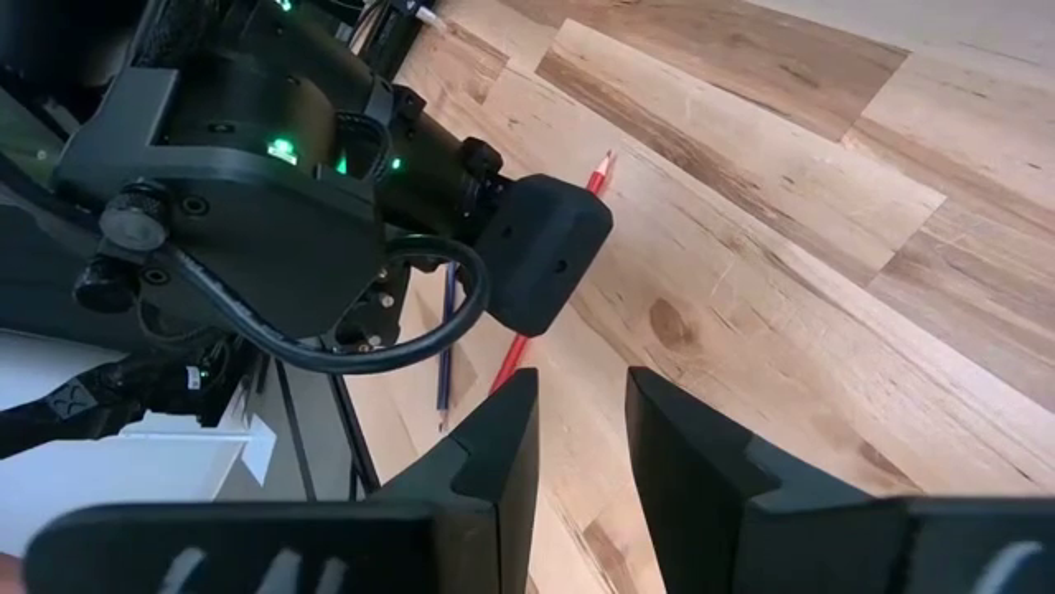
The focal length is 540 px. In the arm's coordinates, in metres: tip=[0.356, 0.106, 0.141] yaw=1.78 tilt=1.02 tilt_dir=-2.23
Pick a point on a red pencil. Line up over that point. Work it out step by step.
Red pencil: at (599, 175)
Spot straight below the gripper: (845, 438)
Offset right in the image ≈ -0.107 m
Offset up in the image ≈ 0.162 m
Image right, in the arm's axes = (cos(yaw), sin(yaw)) = (cos(1.78), sin(1.78)) = (-0.208, 0.978)
Image up, in the arm's axes = (-sin(yaw), cos(yaw)) = (-0.978, -0.208)
Move = offset right × image right + offset up × image up = -0.107 × (-0.208, 0.978) + 0.162 × (-0.978, -0.208) = (-0.136, -0.138) m
New position = tip + move = (0.356, 0.106) + (-0.136, -0.138) = (0.220, -0.032) m
Length of the move = √((-0.136)² + (-0.138)²) = 0.194 m
Lined up already (within 0.02 m)? 0.194 ≥ 0.02, so no
